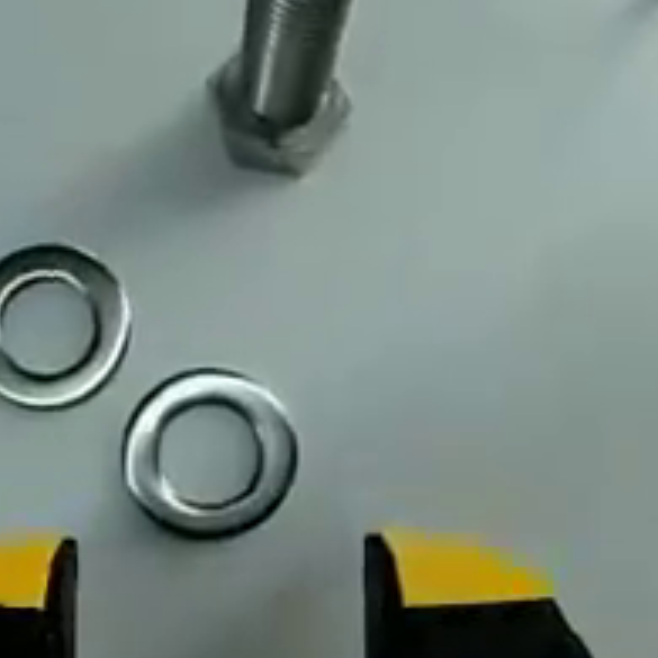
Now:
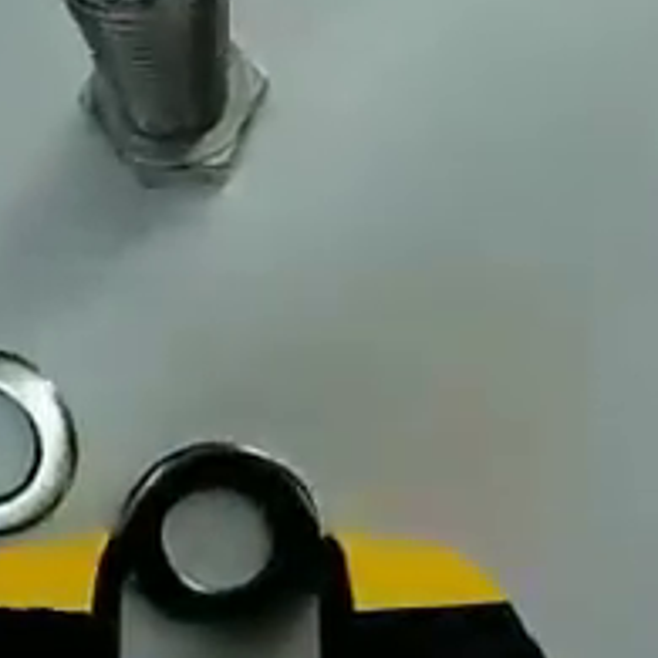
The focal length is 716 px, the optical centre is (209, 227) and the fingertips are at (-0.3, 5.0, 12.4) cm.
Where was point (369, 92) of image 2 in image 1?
[423, 142]
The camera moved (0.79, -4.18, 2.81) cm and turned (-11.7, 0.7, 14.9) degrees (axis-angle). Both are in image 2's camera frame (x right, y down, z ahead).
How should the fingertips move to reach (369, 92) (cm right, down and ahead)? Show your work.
Match in image 1: (423, 142)
Lens distortion: small
Corrected for the turn = (423, 142) rotated by (11.7, -0.7, -14.9) degrees = (375, -65)
Shift in y = -65 - 92 = -157 px
Pixels from centre = -65 - 227 = -292 px
Depth = (focal length * move down - pixels from centre * move ahead) / shift = (716 * (-4.18) - (-292) * 2.81) / (-157) = (-2992.88 - (-820.52)) / (-157) = -2172.36 / (-157) = 13.8 cm
Right of the camera ~ 3.2 cm
Down from the camera ~ -2.7 cm
Offset = (right, down, depth) - fingertips = (3.2, -2.7, 13.8) - (-0.3, 5.0, 12.4) = (3.5, -7.7, 1.4) cm
Between the fingers? no
